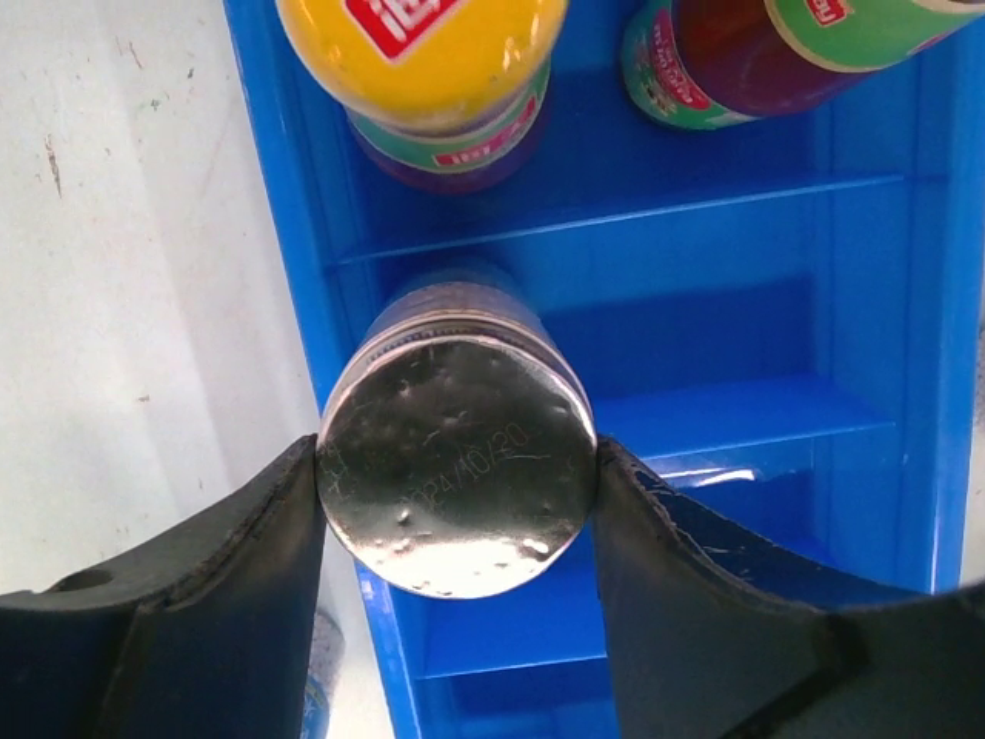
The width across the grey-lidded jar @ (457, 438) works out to 5.6 centimetres.
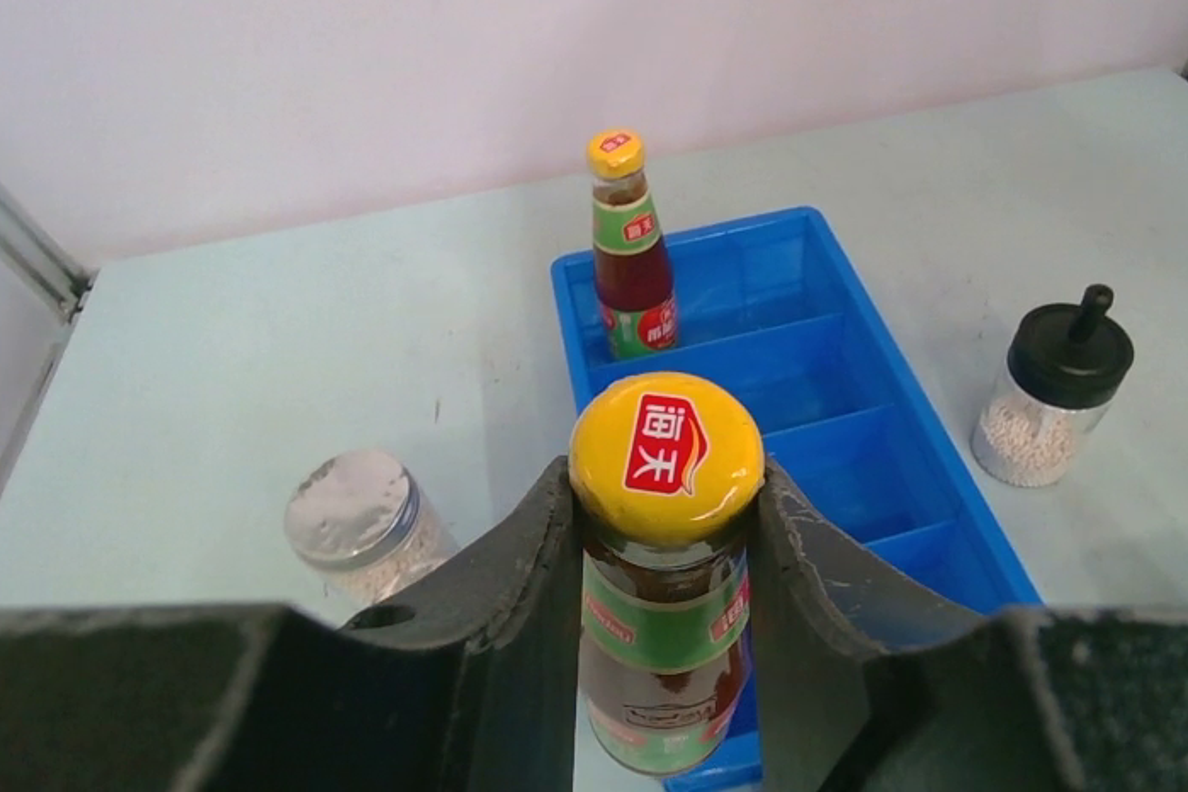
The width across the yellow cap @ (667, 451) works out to 3.1 centimetres.
